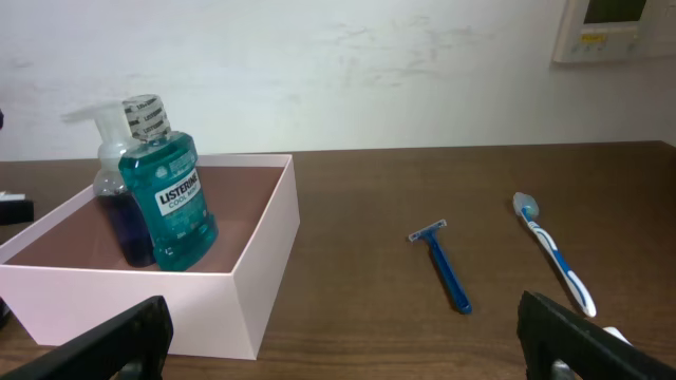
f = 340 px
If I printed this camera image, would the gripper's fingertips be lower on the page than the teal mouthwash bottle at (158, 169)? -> yes
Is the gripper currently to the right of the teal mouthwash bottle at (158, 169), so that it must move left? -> yes
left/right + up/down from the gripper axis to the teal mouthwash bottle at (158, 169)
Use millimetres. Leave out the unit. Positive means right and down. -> (-157, 39)
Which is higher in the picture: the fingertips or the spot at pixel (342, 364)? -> the fingertips
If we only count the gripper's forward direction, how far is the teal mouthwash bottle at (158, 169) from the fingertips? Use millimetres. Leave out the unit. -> 208
